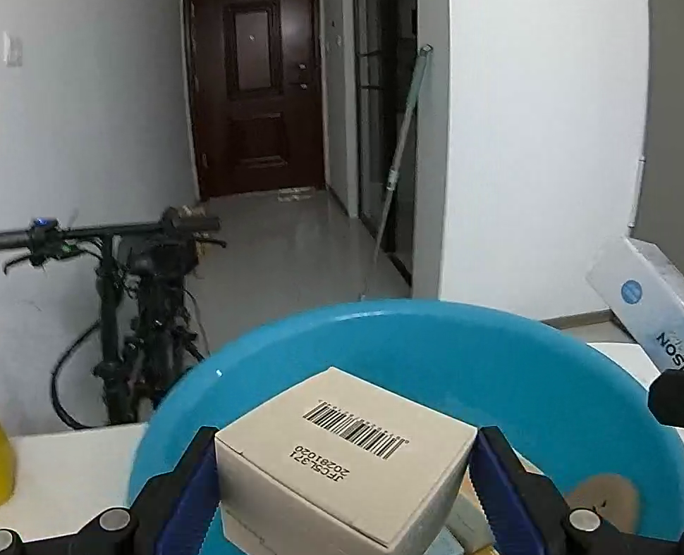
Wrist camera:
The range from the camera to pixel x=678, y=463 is 19 centimetres.
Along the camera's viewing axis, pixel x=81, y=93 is 128 centimetres out.
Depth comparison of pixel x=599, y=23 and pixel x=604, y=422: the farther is pixel x=599, y=23.
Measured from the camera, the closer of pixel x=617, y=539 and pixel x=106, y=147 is pixel x=617, y=539.
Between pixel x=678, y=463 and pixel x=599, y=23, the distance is 169 centimetres.
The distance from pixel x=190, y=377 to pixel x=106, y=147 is 169 centimetres.
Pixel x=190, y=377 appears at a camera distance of 29 centimetres.
